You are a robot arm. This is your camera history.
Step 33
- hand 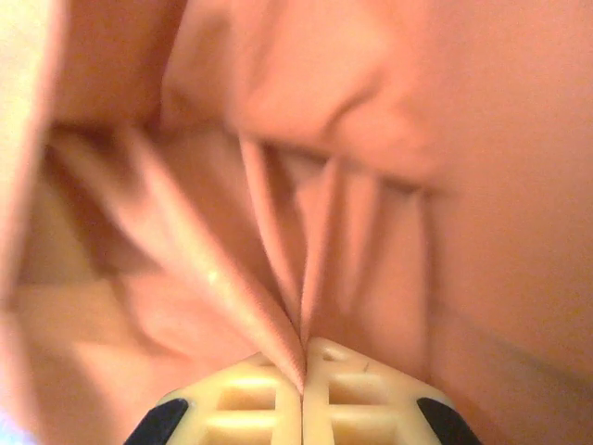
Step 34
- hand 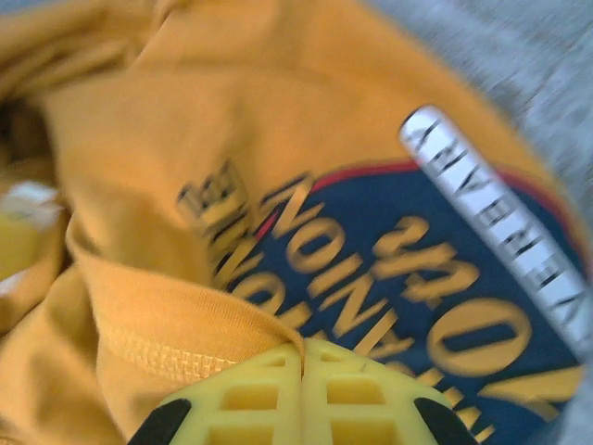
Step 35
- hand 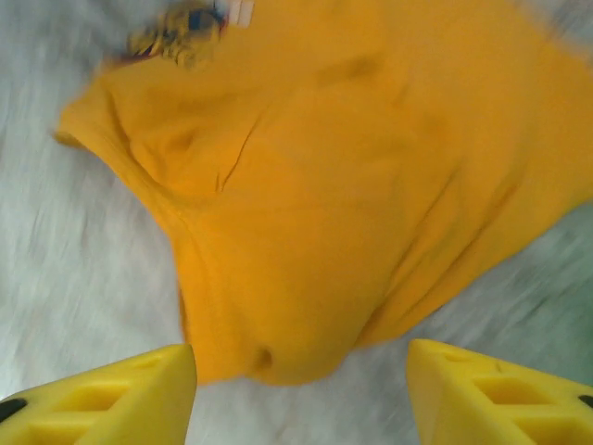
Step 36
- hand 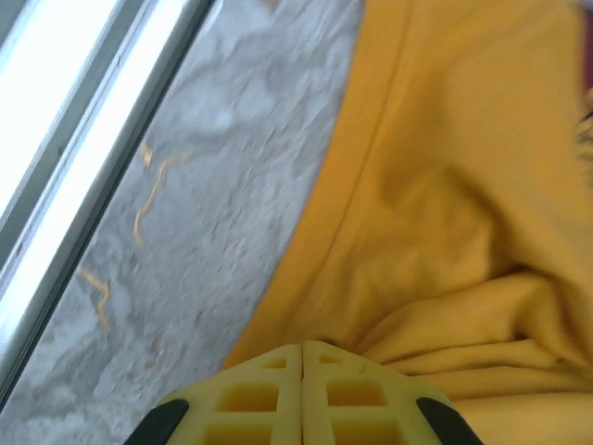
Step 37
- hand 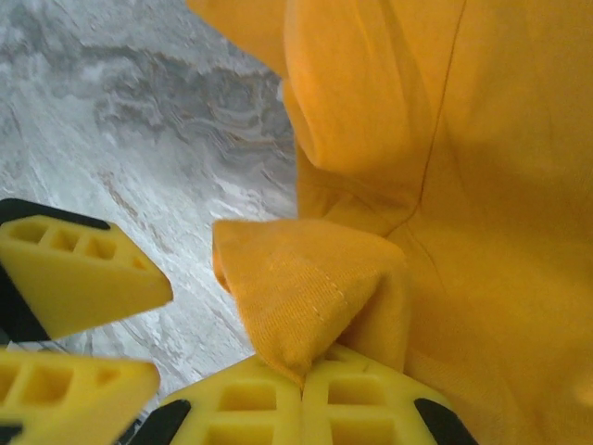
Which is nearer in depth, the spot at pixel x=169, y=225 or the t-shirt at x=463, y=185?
It looks like the t-shirt at x=463, y=185 is nearer.
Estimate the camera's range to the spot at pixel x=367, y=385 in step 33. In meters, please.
0.071 m from the camera.
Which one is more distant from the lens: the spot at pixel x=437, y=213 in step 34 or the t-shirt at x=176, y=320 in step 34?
It's the spot at pixel x=437, y=213 in step 34.
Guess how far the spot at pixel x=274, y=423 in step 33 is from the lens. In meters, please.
0.058 m or so.
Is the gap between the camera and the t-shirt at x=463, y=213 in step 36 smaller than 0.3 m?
Yes
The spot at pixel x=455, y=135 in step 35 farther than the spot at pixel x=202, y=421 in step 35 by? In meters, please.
That's about 0.083 m.
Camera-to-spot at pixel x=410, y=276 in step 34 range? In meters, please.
It's about 0.147 m away.
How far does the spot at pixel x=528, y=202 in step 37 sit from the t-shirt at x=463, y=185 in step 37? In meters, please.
Approximately 0.025 m.
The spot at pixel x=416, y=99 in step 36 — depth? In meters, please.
Roughly 0.139 m from the viewpoint.
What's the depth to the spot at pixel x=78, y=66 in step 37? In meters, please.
Approximately 0.342 m.
